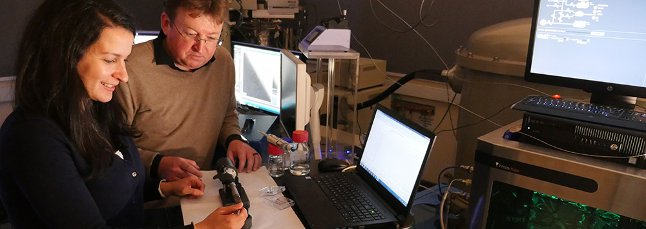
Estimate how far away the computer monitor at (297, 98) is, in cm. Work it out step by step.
Opposite edges: (291, 52), (290, 137)
Real size ≈ 26.9 cm
Size in pixels = √((291 − 290)² + (137 − 52)²) = 85 px
Focal length ≈ 470 px
Distance = focal length × real size ÷ size in pixels = 470 × 26.9 ÷ 85 = 148.7 cm
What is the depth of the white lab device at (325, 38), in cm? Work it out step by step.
Opposite edges: (299, 43), (350, 44)
Real size ≈ 17.9 cm
Size in pixels = √((350 − 299)² + (44 − 43)²) = 51 px
Distance = focal length × real size ÷ size in pixels = 470 × 17.9 ÷ 51 = 165.0 cm
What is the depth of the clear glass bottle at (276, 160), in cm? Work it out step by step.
Opposite edges: (274, 145), (274, 177)
Real size ≈ 10.3 cm
Size in pixels = 177 − 145 = 32 px
Distance = focal length × real size ÷ size in pixels = 470 × 10.3 ÷ 32 = 151.3 cm
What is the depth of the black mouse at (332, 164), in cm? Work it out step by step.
Opposite edges: (317, 165), (350, 163)
Real size ≈ 10.4 cm
Size in pixels = √((350 − 317)² + (165 − 163)²) = 33 px
Distance = focal length × real size ÷ size in pixels = 470 × 10.4 ÷ 33 = 148.1 cm
